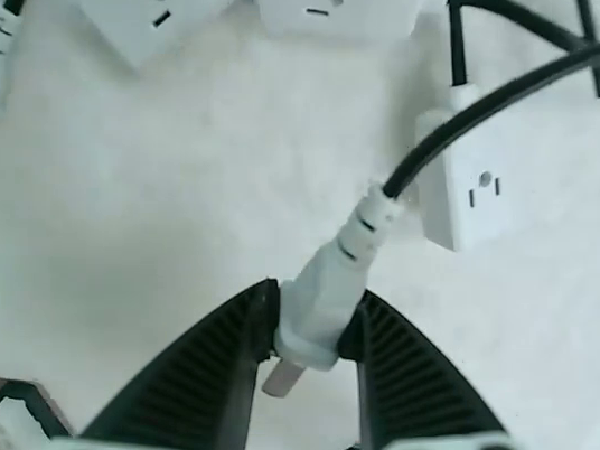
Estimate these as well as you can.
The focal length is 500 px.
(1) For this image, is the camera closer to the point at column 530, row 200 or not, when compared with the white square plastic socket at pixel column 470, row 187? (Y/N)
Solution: N
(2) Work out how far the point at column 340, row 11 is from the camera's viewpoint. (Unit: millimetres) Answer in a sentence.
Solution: The point at column 340, row 11 lies at roughly 150 millimetres from the camera.
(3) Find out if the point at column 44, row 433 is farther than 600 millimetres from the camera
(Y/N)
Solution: N
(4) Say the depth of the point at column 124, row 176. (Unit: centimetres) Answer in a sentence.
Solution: Along the camera's viewing axis, the point at column 124, row 176 is 20.1 centimetres out.
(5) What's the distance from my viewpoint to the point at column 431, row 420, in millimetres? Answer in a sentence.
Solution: The camera is separated from the point at column 431, row 420 by 85 millimetres.
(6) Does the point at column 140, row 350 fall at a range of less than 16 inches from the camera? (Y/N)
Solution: Y
